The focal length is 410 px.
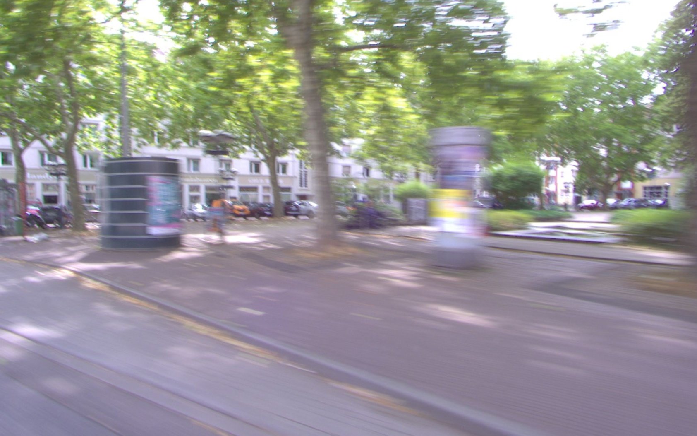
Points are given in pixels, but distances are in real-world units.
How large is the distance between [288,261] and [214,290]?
3.07 meters

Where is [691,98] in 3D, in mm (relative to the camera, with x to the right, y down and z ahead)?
(4839, -1613, 5753)

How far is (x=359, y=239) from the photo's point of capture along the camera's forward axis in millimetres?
14694

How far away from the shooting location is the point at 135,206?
40.0 feet

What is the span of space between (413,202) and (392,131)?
13.5ft

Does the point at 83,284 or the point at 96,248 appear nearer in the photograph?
the point at 83,284

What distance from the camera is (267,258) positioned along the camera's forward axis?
1046cm

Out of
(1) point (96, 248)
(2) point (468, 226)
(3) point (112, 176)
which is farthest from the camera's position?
(1) point (96, 248)

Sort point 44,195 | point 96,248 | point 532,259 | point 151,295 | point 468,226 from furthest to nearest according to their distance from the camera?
1. point 44,195
2. point 96,248
3. point 532,259
4. point 468,226
5. point 151,295

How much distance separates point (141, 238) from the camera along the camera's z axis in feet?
40.1

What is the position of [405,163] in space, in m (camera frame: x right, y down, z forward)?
(2.60, -2.39, 18.63)

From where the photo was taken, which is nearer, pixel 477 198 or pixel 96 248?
pixel 477 198

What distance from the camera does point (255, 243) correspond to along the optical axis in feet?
45.5

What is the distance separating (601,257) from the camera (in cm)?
959

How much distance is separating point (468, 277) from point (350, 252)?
11.2ft

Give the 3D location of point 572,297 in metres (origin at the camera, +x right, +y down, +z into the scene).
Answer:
(3.43, 1.17, 6.27)

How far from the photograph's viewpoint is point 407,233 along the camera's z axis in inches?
626

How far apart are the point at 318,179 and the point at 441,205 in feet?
11.8

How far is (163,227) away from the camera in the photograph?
12.4 m

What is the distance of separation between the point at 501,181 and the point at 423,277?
63.9ft

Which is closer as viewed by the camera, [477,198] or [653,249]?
[477,198]

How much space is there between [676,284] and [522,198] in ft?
66.6

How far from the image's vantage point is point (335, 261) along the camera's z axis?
9.61 meters
